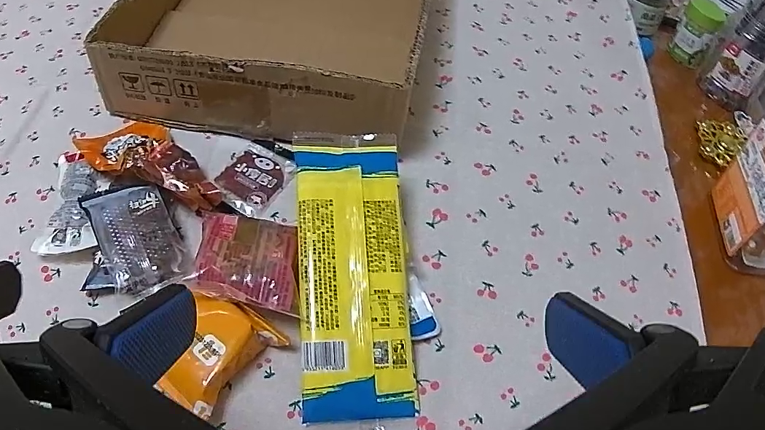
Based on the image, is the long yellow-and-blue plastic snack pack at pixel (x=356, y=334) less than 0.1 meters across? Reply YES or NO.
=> YES
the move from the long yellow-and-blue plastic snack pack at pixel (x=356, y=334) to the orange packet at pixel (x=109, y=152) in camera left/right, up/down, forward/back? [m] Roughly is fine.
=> 0.19 meters to the left, 0.11 meters up, 0.08 meters forward
